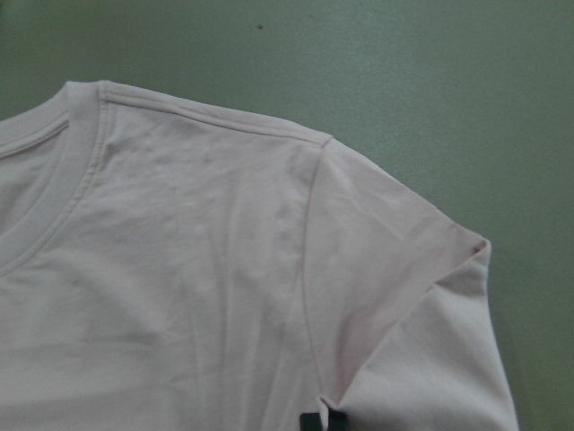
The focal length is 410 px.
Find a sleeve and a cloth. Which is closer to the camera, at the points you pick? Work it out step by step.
Sleeve: pixel (401, 334), depth ≈ 17.1 cm
Cloth: pixel (213, 268), depth ≈ 20.1 cm
Comparison: 17.1 < 20.1
Answer: sleeve
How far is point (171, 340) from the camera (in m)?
0.19
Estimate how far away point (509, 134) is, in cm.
21.1
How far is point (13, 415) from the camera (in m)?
0.19
